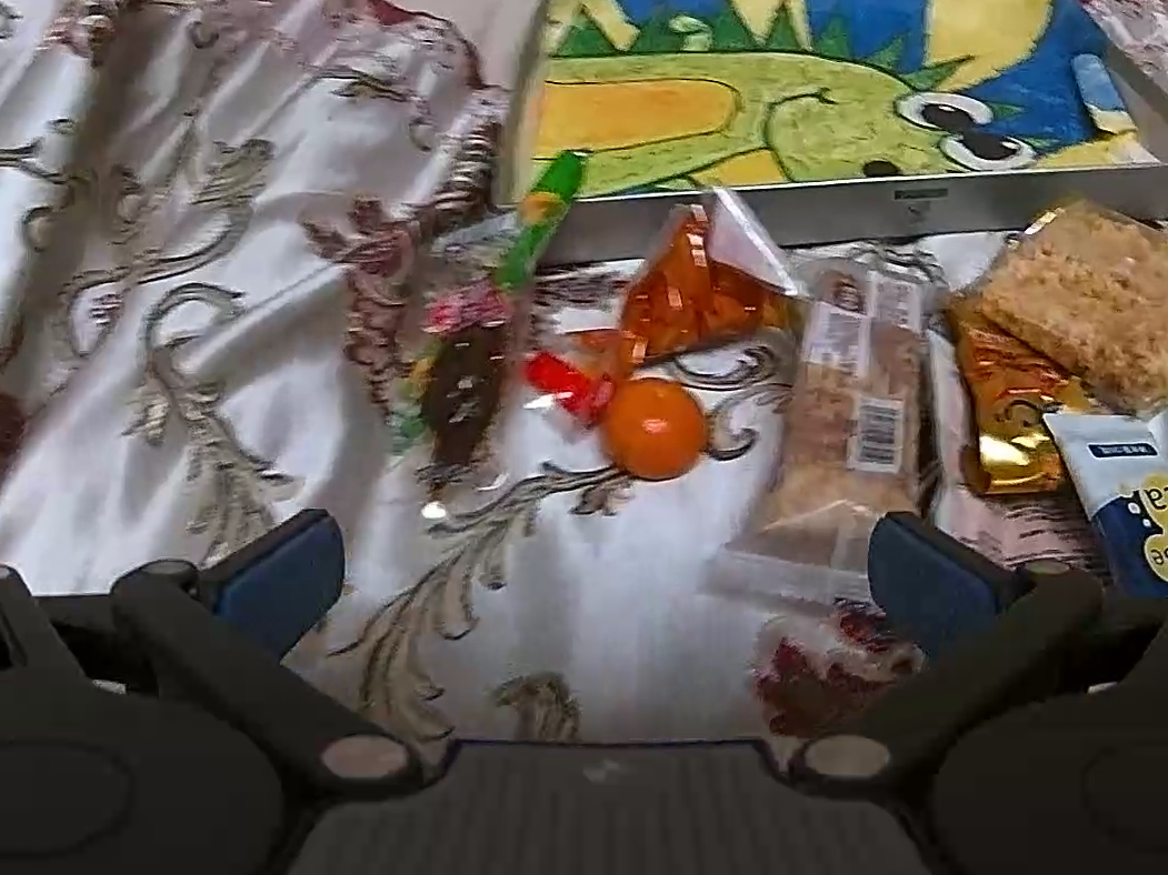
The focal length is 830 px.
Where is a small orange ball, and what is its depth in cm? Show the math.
Location: (656, 428)
Edges: (598, 429), (707, 429)
Apparent span = 707 - 598 = 109 px
Real span ≈ 3.5 cm
Depth = focal length × real span / apparent span = 830 × 3.5 / 109 = 26.7 cm
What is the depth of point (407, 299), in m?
0.314
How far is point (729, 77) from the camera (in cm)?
48.2
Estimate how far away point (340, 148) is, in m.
0.381
